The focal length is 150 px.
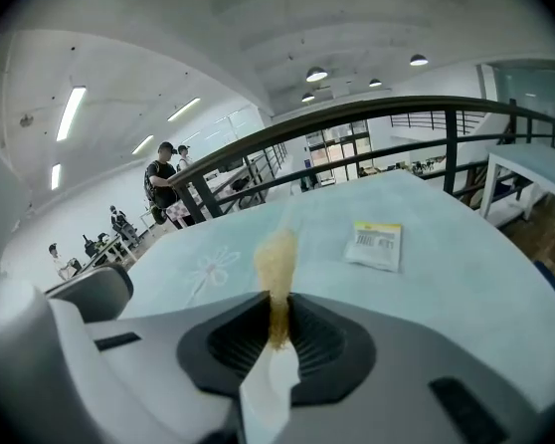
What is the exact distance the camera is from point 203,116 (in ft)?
12.444

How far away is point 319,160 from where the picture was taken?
606.0 centimetres

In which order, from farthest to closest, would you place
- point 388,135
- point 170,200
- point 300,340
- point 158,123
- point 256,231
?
point 388,135, point 158,123, point 170,200, point 256,231, point 300,340

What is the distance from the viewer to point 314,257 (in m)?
0.269

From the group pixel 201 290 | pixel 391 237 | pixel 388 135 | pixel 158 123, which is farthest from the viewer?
pixel 388 135

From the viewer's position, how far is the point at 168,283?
35.4 centimetres

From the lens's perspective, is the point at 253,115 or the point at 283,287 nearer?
the point at 283,287

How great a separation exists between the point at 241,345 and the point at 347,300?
0.535 feet

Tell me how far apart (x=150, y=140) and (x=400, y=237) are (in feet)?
21.176

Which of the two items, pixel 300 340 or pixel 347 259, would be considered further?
pixel 347 259

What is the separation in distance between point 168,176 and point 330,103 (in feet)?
19.033

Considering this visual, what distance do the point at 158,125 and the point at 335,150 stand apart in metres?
6.543

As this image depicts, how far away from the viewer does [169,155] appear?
66.81 inches

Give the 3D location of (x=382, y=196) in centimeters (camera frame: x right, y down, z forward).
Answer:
(27.3, -6.7, 34.1)

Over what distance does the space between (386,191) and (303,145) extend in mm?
6336

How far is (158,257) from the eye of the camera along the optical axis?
1.709 ft

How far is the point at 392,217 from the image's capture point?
269 millimetres

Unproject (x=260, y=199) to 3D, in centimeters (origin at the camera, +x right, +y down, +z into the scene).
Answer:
(-24.6, -31.5, 209.6)

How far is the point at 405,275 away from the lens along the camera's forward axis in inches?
6.65

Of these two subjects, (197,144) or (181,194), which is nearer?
(181,194)

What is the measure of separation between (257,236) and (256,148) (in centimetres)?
42.3

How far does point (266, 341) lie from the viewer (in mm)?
97

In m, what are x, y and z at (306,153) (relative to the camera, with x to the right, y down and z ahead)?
(1.231, -2.895, 5.987)
